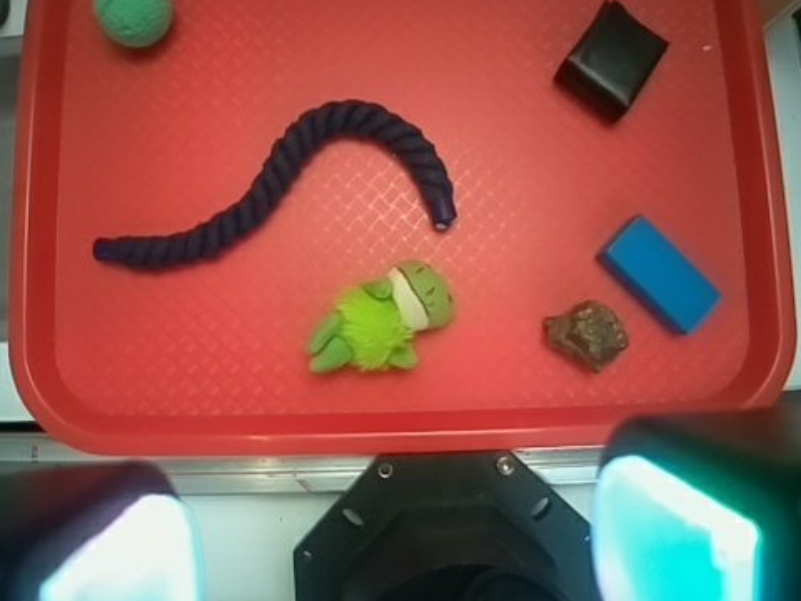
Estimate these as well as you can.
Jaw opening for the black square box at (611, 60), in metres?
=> 0.039 m
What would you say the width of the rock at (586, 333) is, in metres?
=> 0.034 m
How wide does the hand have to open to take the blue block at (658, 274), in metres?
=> 0.032 m
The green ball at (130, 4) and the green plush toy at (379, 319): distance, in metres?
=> 0.208 m
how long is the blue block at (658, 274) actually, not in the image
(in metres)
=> 0.062 m
